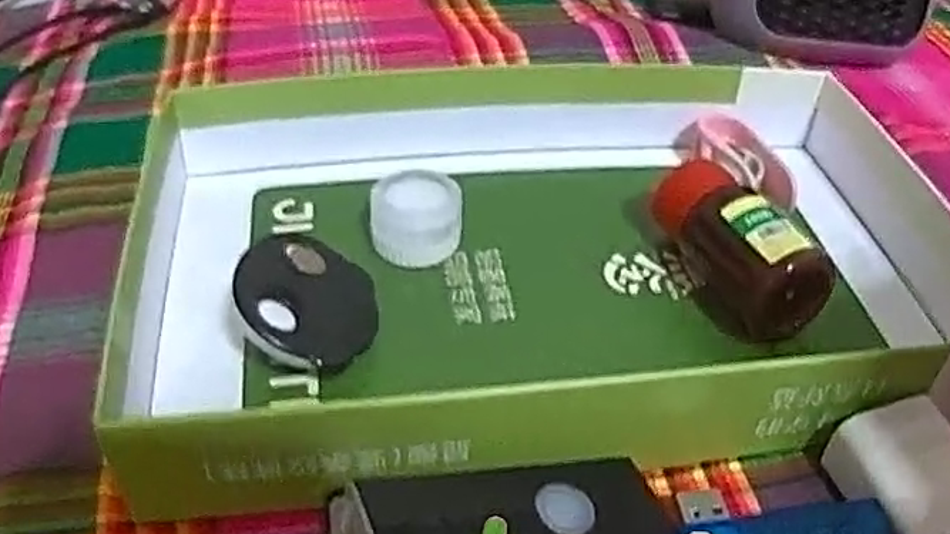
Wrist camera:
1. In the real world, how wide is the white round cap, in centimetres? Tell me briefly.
The span of the white round cap from edge to edge is 2.6 cm.
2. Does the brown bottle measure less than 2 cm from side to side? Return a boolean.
false
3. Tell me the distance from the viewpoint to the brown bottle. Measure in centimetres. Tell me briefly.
The distance between the lens and the brown bottle is 23.1 cm.
